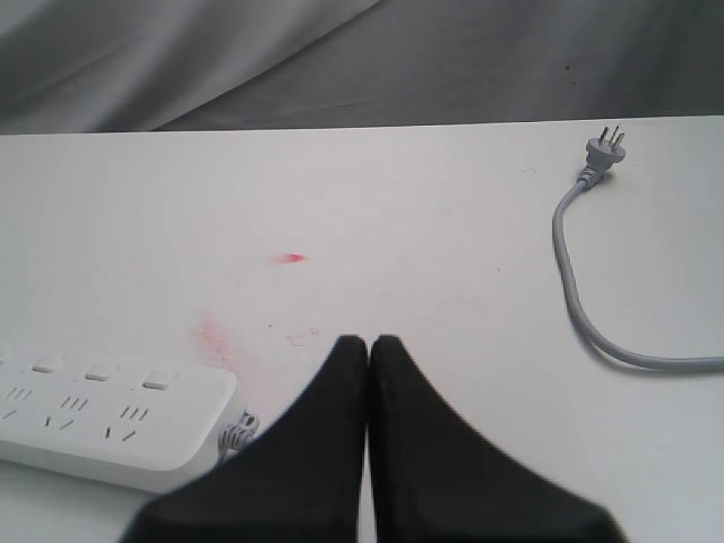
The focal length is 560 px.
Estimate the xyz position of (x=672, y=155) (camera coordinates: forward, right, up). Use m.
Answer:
(0.555, 0.307, 0.091)

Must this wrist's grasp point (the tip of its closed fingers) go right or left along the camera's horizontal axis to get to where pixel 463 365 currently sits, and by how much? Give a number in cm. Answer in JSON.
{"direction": "right", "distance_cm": 6.4}

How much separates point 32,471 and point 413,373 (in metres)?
0.324

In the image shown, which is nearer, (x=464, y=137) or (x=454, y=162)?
(x=454, y=162)

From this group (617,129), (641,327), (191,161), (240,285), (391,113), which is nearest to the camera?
(641,327)

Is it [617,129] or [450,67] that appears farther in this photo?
[450,67]

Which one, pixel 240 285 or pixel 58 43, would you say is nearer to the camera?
pixel 240 285

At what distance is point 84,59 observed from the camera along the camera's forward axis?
1.308 m

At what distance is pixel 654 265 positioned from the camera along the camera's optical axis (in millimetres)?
421

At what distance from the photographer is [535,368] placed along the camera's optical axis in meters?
0.351

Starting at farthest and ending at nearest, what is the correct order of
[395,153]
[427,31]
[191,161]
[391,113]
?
1. [391,113]
2. [427,31]
3. [191,161]
4. [395,153]

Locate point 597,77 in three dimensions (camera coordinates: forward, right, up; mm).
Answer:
(1145, 482, 348)

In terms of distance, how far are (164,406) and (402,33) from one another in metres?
1.022

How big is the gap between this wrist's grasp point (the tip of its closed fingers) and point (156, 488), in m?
0.224

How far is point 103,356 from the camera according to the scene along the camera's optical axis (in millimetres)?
359

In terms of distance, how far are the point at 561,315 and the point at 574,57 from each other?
0.912 m

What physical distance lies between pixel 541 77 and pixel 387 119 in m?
0.339

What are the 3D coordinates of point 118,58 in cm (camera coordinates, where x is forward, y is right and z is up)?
(129.4, -55.8, 43.7)

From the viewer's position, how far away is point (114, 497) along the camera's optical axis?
30.8cm

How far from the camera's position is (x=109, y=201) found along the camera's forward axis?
0.620 metres

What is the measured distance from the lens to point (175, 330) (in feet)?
1.377

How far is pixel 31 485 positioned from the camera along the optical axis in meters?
0.320

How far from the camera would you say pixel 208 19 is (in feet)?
3.968

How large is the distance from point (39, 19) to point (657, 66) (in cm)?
129.7

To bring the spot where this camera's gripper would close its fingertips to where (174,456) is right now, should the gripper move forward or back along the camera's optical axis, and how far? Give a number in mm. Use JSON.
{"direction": "forward", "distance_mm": 167}

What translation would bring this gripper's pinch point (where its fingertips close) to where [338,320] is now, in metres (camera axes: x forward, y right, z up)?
(0.288, -0.018, -0.019)

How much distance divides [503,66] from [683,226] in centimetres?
81.0
